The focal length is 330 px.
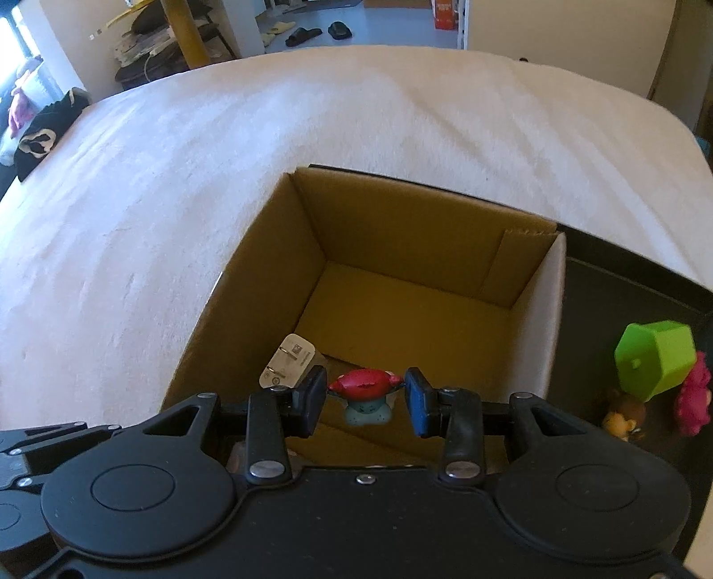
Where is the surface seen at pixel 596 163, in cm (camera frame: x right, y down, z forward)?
(26.8, -15.3, 29.6)

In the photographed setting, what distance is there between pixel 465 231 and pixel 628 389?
0.174 metres

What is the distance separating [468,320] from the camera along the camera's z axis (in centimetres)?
21.9

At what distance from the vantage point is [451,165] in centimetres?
30.8

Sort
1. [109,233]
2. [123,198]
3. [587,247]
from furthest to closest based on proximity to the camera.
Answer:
[123,198], [109,233], [587,247]

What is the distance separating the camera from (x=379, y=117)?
1.170 feet

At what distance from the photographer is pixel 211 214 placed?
309 mm

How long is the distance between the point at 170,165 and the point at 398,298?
1.232 feet

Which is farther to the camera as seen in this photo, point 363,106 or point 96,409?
point 363,106

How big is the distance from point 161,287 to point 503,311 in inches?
11.69

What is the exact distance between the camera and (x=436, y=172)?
30.6 cm

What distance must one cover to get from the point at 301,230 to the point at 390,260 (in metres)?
0.062

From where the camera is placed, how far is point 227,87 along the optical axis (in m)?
0.472

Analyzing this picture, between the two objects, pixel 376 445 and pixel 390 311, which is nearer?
pixel 376 445

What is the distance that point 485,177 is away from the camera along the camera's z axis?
0.298m

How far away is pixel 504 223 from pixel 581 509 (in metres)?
0.137

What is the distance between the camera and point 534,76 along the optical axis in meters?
0.389

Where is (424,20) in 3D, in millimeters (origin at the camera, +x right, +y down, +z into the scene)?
(387, -1820, 1612)

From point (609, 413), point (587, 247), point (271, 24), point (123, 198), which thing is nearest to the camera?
point (609, 413)

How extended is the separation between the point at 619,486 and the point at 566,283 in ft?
0.729

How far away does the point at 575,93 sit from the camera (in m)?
0.364

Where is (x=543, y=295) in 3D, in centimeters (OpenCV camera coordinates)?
(8.6, 0.0, 14.4)
